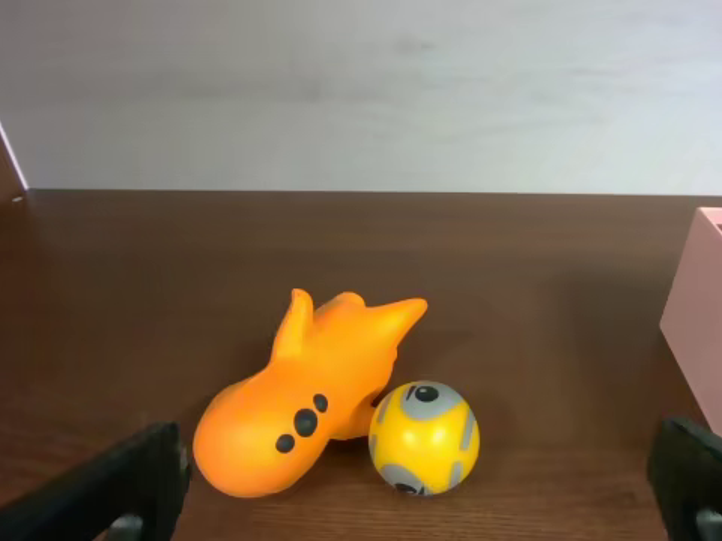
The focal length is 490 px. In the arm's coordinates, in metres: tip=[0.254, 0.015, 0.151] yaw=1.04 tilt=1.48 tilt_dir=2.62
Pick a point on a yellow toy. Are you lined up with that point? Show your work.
Yellow toy: at (423, 433)
Where the gripper would land if lowered straight down: below the image
Gap right in the image ≈ 0.000 m
Gap up in the image ≈ 0.099 m
Image right, in the arm's axes = (cos(yaw), sin(yaw)) = (cos(1.04), sin(1.04)) = (0.506, 0.862)
Image up, in the arm's axes = (-sin(yaw), cos(yaw)) = (-0.862, 0.506)
Move = gap right × image right + gap up × image up = 0.000 × (0.506, 0.862) + 0.099 × (-0.862, 0.506) = (-0.085, 0.050) m
Target = tip + move = (0.254, 0.015) + (-0.085, 0.050) = (0.169, 0.065) m
Length of the move = √((-0.085)² + 0.050²) = 0.099 m
Lined up (within 0.02 m)? 0.099 ≥ 0.02, so no
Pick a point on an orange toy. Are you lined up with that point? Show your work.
Orange toy: at (298, 406)
Where the gripper would land if lowered straight down: below the image
Gap right in the image ≈ -0.063 m
Gap up in the image ≈ 0.109 m
Image right, in the arm's axes = (cos(yaw), sin(yaw)) = (cos(1.04), sin(1.04)) = (0.506, 0.862)
Image up, in the arm's axes = (-sin(yaw), cos(yaw)) = (-0.862, 0.506)
Move = gap right × image right + gap up × image up = -0.063 × (0.506, 0.862) + 0.109 × (-0.862, 0.506) = (-0.126, 0.001) m
Target = tip + move = (0.254, 0.015) + (-0.126, 0.001) = (0.128, 0.016) m
Length of the move = √((-0.126)² + 0.001²) = 0.126 m
Lined up (within 0.02 m)? 0.126 ≥ 0.02, so no
